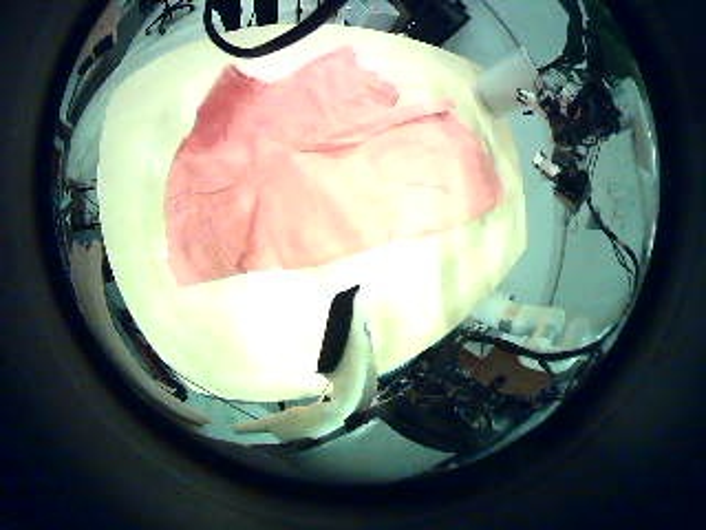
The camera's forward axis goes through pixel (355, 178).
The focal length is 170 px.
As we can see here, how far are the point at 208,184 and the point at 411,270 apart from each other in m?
0.322

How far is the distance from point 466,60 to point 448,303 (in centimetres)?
74.2

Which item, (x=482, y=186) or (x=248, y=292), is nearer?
(x=248, y=292)

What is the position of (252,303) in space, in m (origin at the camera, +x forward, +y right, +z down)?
(0.175, -0.145, 0.176)

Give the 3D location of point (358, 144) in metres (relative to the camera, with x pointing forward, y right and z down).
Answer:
(0.232, 0.004, -0.048)

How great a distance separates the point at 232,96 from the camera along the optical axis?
0.162 meters

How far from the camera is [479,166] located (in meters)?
0.347

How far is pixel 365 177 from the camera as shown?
0.232 meters

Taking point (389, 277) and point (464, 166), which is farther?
point (464, 166)

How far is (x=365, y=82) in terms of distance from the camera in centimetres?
25.5

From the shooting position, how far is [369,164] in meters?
0.240

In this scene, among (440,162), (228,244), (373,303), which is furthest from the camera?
(440,162)

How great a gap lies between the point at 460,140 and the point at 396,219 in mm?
261

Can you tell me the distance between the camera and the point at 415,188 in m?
0.268

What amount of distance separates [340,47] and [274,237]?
0.337m

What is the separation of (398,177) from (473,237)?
26.2 centimetres

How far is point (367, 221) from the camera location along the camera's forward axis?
0.677 ft

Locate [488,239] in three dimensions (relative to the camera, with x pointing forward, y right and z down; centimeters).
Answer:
(35.2, 35.3, 16.1)

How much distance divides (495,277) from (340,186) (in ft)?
1.804

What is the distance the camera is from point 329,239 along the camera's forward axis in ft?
0.604

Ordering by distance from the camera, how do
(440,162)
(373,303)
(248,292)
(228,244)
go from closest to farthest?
(228,244) < (248,292) < (373,303) < (440,162)

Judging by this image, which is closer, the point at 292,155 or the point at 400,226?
the point at 292,155

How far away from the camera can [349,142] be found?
0.223m
